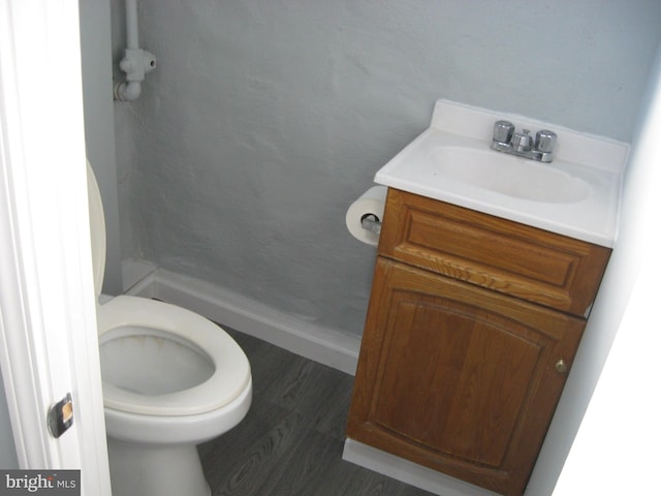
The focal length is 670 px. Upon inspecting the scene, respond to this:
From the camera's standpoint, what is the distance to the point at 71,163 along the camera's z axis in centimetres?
66

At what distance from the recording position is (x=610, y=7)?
151 centimetres

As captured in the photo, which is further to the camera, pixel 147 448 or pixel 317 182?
pixel 317 182

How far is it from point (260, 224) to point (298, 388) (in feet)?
1.70

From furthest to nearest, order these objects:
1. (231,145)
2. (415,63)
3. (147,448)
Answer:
1. (231,145)
2. (415,63)
3. (147,448)

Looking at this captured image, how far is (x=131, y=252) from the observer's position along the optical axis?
7.61 ft

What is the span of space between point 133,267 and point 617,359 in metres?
1.82

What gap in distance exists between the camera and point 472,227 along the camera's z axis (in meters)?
1.41

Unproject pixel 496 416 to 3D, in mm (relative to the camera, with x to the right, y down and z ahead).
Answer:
(386, 393, 1570)

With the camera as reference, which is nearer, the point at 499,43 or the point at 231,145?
the point at 499,43

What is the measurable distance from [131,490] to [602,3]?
60.1 inches

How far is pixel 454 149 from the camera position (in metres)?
1.68

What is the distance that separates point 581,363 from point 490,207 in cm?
35

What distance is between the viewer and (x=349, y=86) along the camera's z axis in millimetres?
1812

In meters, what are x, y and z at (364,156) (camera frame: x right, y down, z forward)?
(0.09, -0.25, 1.88)

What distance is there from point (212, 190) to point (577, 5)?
117cm

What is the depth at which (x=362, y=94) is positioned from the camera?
1.81 metres

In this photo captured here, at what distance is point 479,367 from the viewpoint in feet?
5.03

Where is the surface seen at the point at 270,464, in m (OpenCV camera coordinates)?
(-0.16, 0.57, 1.79)

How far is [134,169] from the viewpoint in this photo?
219 centimetres

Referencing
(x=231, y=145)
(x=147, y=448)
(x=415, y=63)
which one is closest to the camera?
(x=147, y=448)

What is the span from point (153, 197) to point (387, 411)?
1070 mm
